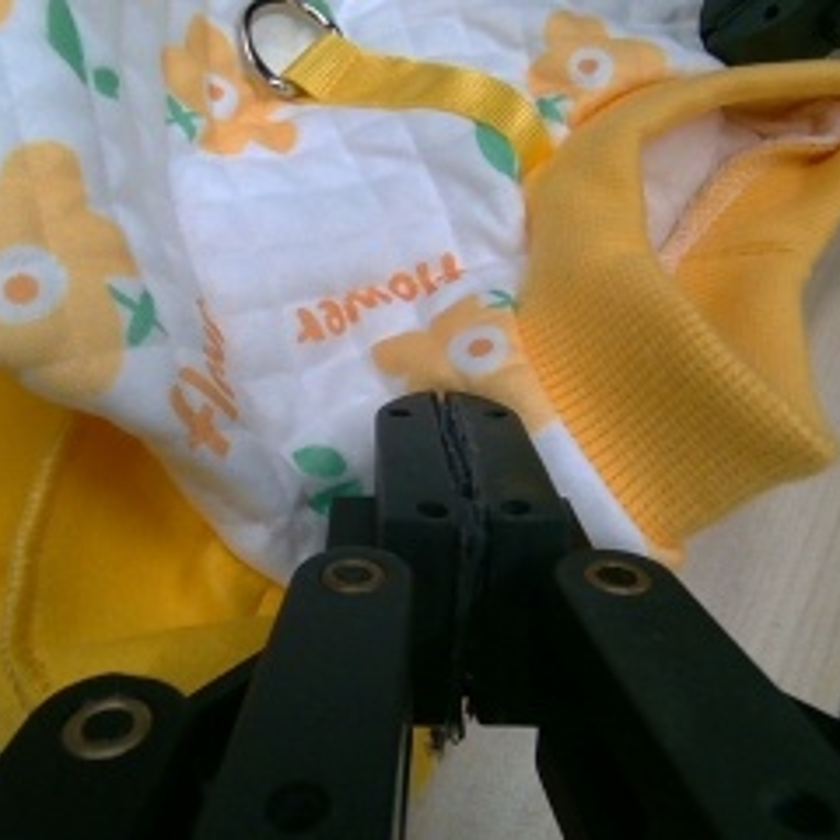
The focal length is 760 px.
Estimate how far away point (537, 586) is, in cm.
7.7
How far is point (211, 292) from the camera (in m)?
0.103
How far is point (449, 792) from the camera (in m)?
0.109
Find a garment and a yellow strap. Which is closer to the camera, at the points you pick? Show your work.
Garment: at (50, 208), depth ≈ 8.2 cm
Yellow strap: at (341, 75), depth ≈ 13.8 cm
Comparison: 8.2 < 13.8
Closer: garment
